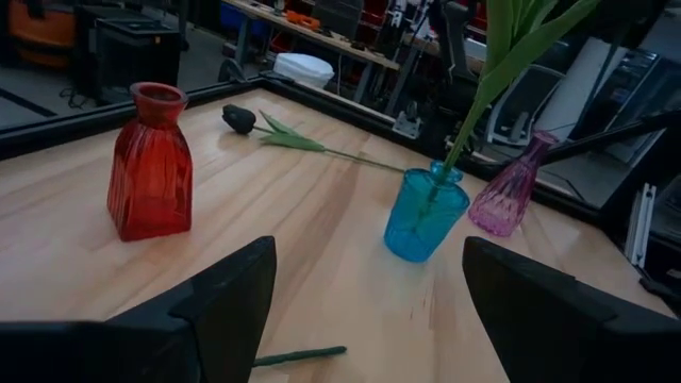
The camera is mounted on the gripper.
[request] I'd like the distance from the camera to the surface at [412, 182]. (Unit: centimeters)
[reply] 33.5
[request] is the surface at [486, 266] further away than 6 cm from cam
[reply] Yes.
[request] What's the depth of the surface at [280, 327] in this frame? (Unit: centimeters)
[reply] 24.0
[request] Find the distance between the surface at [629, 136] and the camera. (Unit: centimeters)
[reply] 57.7
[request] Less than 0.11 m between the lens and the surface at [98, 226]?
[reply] No.
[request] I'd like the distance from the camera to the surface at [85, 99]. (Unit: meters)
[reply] 2.083
